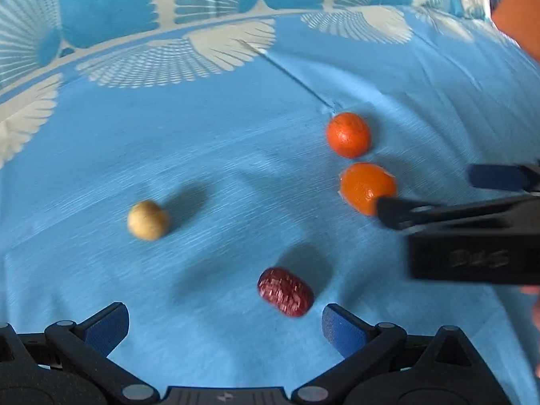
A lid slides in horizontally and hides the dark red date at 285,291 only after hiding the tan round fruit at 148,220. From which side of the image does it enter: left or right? left
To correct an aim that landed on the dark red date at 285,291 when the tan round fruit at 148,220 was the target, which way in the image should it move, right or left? left
